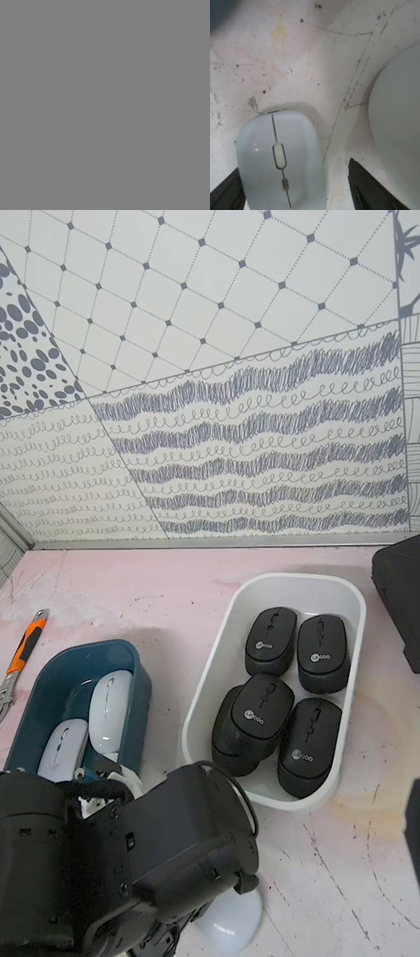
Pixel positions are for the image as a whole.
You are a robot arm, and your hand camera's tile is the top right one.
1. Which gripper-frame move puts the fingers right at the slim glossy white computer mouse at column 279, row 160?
0.5 inches to the left, then 1.0 inches up, then 0.5 inches back
